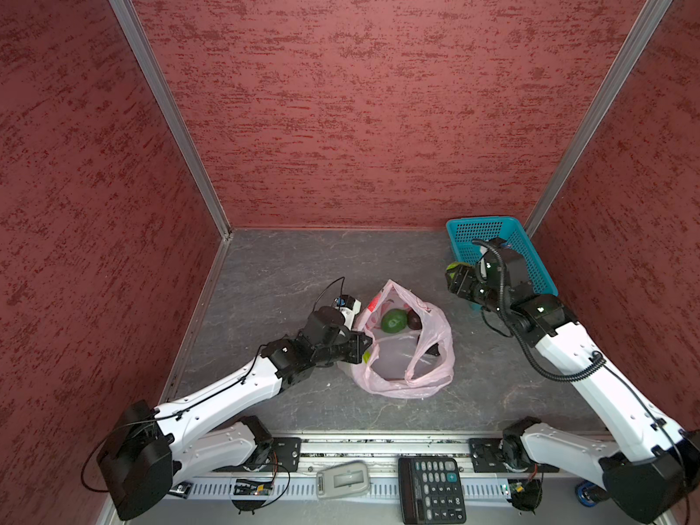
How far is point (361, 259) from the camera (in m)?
1.152
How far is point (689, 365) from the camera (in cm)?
65.7
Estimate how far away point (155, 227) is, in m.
0.855
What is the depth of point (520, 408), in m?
0.831
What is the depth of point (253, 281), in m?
1.082
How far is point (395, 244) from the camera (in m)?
1.208
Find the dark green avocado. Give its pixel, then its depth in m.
(393, 320), 0.927 m
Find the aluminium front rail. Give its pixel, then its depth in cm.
(381, 454), 76.8 cm
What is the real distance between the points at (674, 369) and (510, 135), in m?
0.717
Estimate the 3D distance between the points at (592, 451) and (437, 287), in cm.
62.1
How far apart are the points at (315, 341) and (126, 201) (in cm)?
57.8
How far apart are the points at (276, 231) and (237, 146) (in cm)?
34.9
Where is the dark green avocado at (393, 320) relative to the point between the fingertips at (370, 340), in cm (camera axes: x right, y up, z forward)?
7.1, 2.0, 14.3
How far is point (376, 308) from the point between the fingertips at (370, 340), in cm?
8.4
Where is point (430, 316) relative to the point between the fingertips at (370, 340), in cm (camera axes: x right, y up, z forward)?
14.9, 5.7, 0.6
